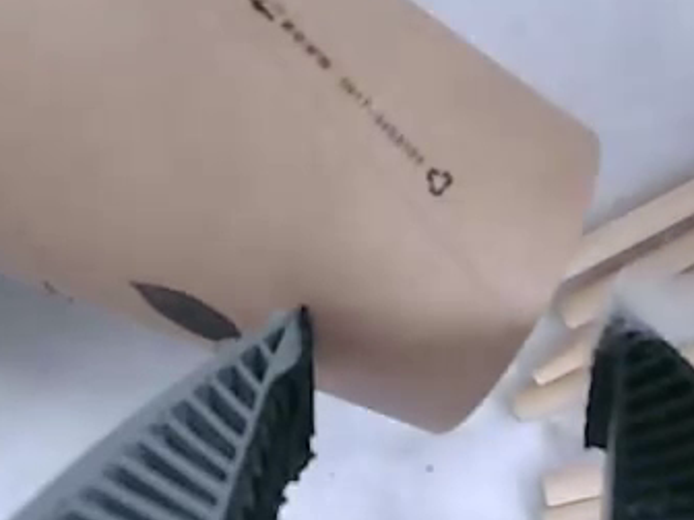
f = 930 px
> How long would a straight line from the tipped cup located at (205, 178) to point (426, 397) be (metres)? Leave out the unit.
0.044
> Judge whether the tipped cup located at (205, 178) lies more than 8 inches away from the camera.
no
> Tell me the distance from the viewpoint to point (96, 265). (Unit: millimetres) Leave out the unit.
124
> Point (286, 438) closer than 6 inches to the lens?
yes
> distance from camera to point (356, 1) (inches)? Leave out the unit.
4.7
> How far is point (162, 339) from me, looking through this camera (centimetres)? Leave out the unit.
18.1
